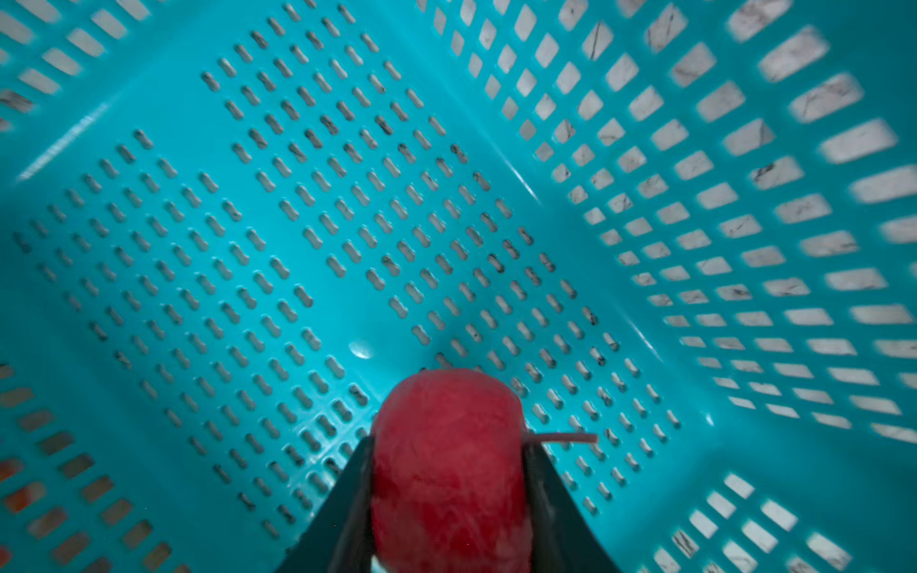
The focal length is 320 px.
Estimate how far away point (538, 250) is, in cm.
15.2
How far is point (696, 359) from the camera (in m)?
0.150
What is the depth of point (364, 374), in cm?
14.5
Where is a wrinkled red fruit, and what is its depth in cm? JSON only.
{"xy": [450, 504], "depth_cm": 7.3}
